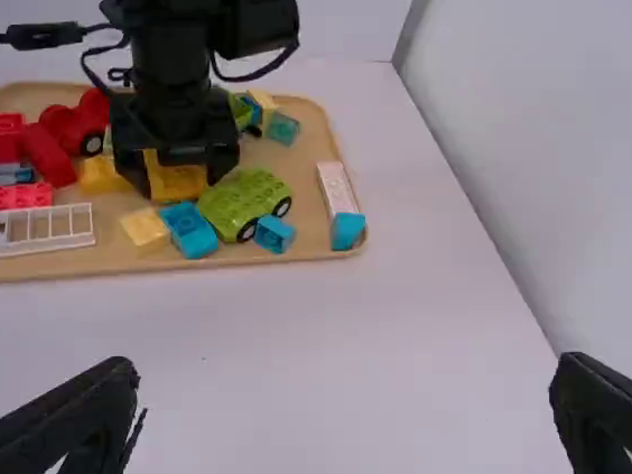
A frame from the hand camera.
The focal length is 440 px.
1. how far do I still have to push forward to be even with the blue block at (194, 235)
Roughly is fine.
29 cm.
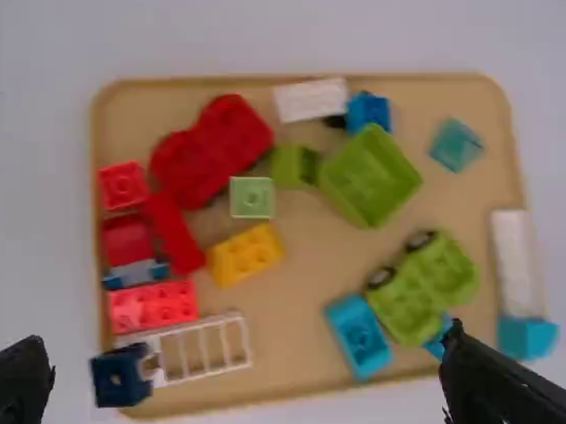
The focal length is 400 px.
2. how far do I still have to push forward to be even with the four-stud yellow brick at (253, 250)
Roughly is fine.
20 cm.
